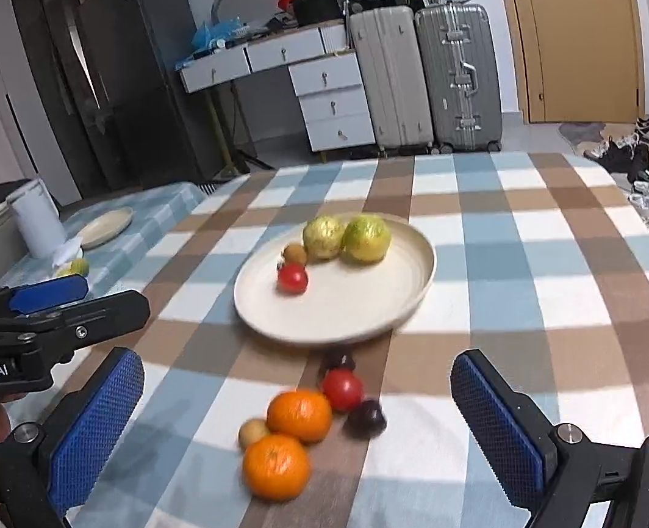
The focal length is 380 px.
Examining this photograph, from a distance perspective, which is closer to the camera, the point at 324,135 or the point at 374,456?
the point at 374,456

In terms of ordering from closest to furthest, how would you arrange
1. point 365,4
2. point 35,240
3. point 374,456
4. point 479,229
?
point 374,456 < point 479,229 < point 35,240 < point 365,4

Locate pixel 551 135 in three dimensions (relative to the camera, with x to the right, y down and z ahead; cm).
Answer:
(149.6, -81.2, 200.5)

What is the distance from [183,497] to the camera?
0.220 meters

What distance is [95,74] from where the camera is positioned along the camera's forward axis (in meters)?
2.218

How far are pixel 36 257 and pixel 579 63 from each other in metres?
3.299

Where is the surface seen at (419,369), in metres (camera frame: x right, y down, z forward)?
(0.077, 0.084, 0.285)

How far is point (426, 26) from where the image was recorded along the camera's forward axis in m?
1.570

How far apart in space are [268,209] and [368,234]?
0.265 m

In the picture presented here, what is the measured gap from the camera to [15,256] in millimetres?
1122

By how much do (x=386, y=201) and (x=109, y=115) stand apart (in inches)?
109.45

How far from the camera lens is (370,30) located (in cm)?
164.3

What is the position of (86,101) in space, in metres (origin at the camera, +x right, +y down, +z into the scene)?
(-1.917, -1.317, 2.382)

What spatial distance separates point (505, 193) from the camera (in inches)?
18.91

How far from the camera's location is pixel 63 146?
275.9 centimetres

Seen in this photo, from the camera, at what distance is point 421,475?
8.28 inches

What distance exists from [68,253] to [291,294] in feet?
2.715

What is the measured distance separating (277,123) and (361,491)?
2.707 meters

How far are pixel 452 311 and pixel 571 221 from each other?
0.728ft

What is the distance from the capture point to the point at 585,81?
6.480ft

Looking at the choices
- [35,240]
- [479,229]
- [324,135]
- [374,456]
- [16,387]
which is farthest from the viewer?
[324,135]

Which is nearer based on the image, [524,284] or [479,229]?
[524,284]

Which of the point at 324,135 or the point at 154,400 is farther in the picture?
the point at 324,135
